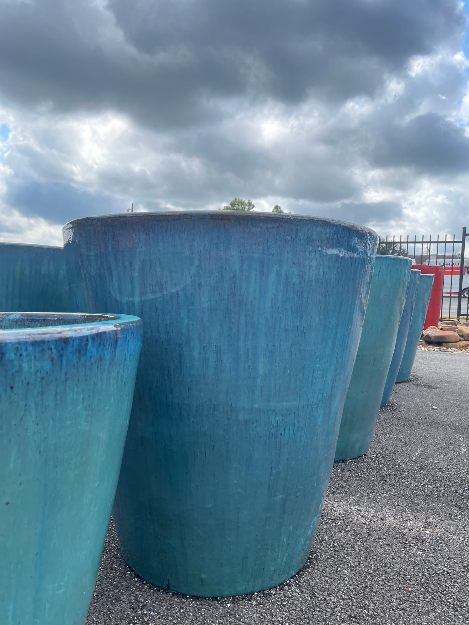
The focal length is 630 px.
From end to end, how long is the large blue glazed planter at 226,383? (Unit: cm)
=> 114.4 cm
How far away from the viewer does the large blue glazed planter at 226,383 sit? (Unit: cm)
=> 182.1 cm
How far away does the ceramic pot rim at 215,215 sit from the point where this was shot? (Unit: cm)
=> 177.4 cm
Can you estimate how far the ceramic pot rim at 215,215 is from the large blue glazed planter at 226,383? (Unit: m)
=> 0.482 m
